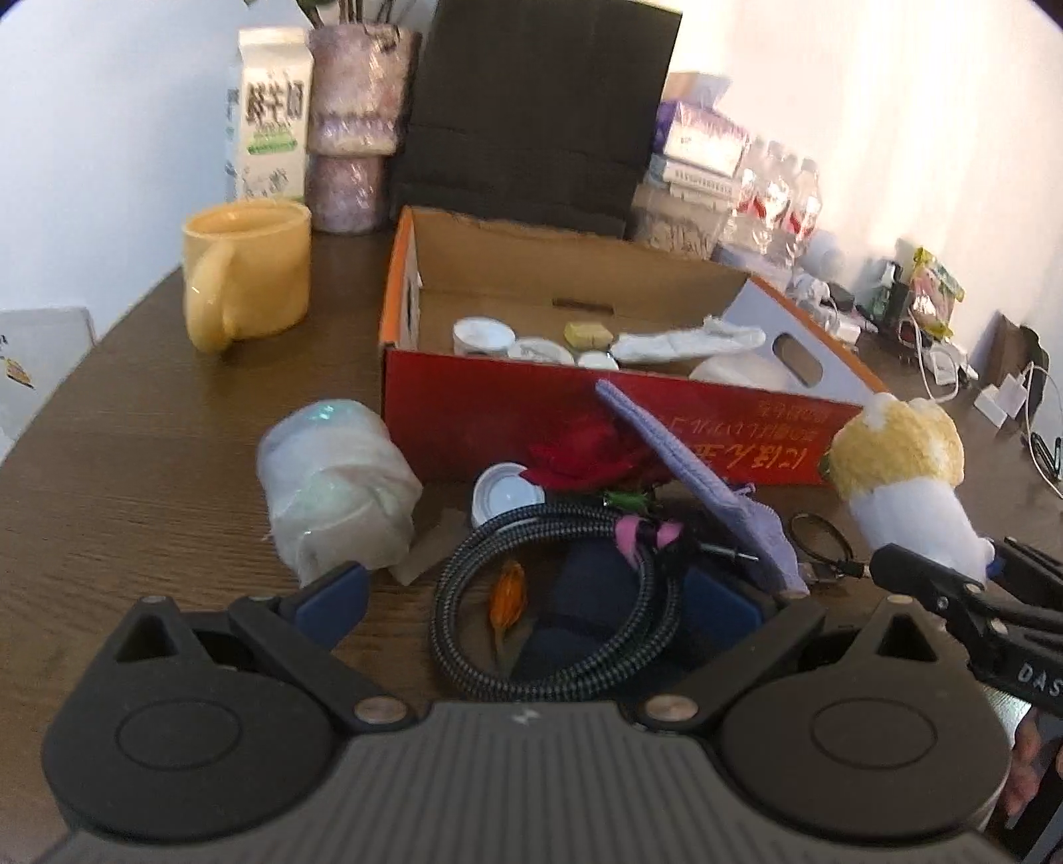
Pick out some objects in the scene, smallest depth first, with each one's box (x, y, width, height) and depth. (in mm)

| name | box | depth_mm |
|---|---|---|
| purple cloth strip | [596, 378, 212, 216] | 133 |
| coiled black cable | [429, 502, 254, 199] | 148 |
| white plastic bag bundle | [257, 399, 165, 187] | 150 |
| orange dried flower | [489, 560, 38, 91] | 183 |
| red fabric flower | [522, 413, 150, 79] | 189 |
| red cardboard box | [379, 208, 506, 276] | 209 |
| white round lid | [470, 463, 75, 65] | 212 |
| yellow mug | [183, 199, 127, 154] | 263 |
| white round lid | [453, 316, 63, 36] | 326 |
| white milk carton | [226, 28, 87, 173] | 332 |
| white round lid | [577, 351, 42, 19] | 336 |
| white cloth | [610, 316, 156, 48] | 337 |
| clear plastic bottle | [720, 136, 47, 107] | 569 |
| clear plastic bottle | [743, 141, 48, 114] | 578 |
| clear plastic bottle | [778, 158, 44, 109] | 602 |

